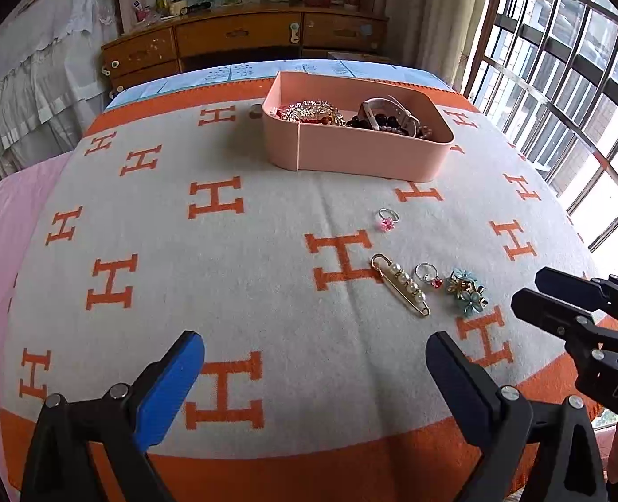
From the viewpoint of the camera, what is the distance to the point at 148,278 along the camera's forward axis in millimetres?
167

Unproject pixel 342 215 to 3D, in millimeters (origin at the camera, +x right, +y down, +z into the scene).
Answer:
(25, -27, 205)

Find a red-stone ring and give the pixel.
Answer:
[429,275]

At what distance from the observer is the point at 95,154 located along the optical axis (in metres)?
0.26

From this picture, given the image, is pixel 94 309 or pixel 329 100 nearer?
pixel 94 309

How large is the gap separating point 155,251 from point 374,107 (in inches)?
10.13

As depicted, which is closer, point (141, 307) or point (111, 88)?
point (141, 307)

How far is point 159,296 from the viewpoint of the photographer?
0.16 metres

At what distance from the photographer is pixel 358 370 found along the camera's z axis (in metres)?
0.14

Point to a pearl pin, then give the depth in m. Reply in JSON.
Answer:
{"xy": [402, 284], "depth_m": 0.173}

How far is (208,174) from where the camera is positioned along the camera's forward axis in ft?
0.74

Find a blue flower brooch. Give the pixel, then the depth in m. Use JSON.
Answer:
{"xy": [467, 291], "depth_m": 0.162}

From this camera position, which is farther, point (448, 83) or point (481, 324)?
point (448, 83)

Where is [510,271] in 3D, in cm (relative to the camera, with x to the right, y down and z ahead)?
(17.1, 1.6, 18.5)

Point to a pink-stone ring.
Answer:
(388, 219)

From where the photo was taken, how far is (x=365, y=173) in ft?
0.76

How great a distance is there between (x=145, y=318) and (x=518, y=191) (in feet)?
1.27

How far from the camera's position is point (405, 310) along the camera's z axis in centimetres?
16.4

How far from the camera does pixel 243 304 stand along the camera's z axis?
16.2cm

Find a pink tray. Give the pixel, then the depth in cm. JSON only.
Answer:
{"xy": [371, 153], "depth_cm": 21.3}

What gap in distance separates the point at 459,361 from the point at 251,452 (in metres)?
0.11

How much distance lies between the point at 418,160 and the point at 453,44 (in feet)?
2.14
